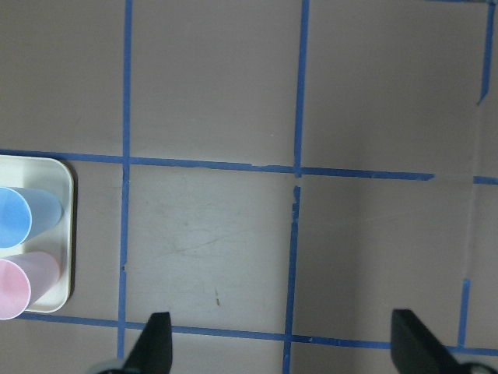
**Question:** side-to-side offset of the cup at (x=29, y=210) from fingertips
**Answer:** 27.7 centimetres left, approximately.

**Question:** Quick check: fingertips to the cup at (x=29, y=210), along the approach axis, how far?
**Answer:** 27.2 centimetres more.

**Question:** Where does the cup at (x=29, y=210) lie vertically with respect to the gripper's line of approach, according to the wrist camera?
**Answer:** About 0.2 centimetres up.

